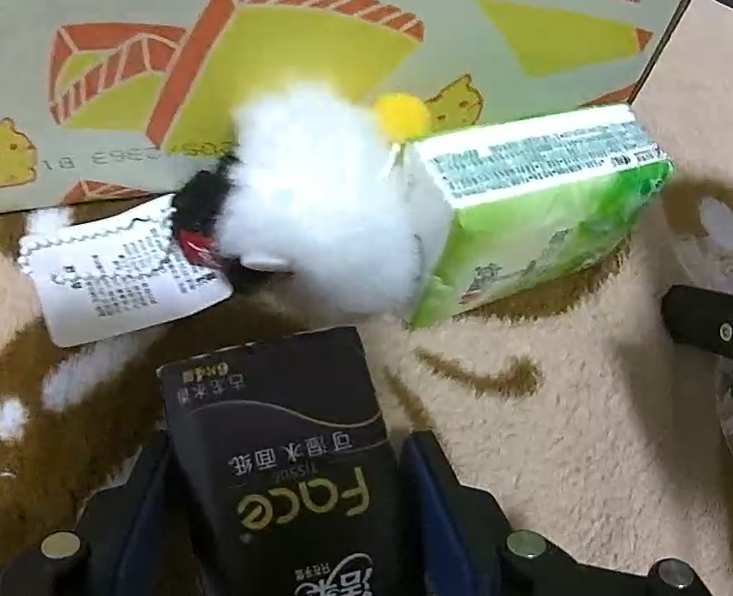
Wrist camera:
Distance of the yellow pompom at 403,115 from the lens? Answer in mm. No need to be exact. Say it as you would aloud. Answer: One hundred twenty-one millimetres.
What's the z-distance of the white fluffy plush at 326,212 from the camera? Answer in mm. No need to be exact. Say it as you would aloud. Answer: One hundred five millimetres.
For the black tissue pack at 292,494 and the white paper tag at 113,280, which is farther from the camera? Answer: The white paper tag.
Give me the depth of point 565,305. Answer in mm. No need to be exact. Say it as you would aloud. Answer: One hundred fifty-nine millimetres.
Please tell me whether point 493,363 or the cardboard box at 215,7 is farther from the camera. Answer: Point 493,363.
